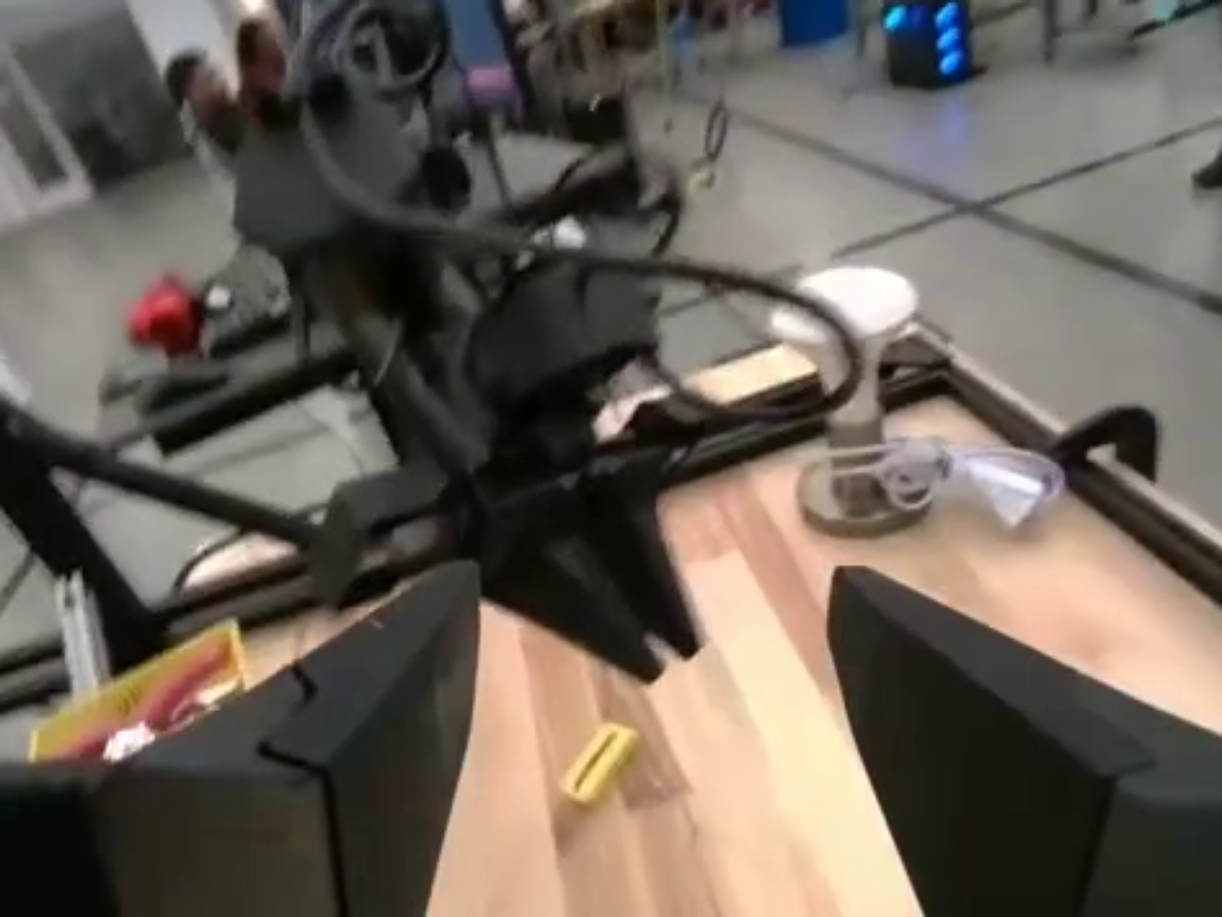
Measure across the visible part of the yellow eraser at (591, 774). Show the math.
Real span ≈ 5.2 cm
Endpoints: (572, 799), (626, 730)
Span in pixels = sqrt((626 - 572)^2 + (799 - 730)^2) = 88 px
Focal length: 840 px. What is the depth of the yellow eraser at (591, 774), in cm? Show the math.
Distance from the camera = focal length * real span / span in pixels = 840 * 5.2 / 88 = 49.6 cm
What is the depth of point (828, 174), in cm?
385.0
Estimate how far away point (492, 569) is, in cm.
30.9
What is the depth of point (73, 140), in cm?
478.5
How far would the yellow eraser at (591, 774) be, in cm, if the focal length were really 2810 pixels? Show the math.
Distance from the camera = focal length * real span / span in pixels = 2810 * 5.2 / 88 = 166.0 cm
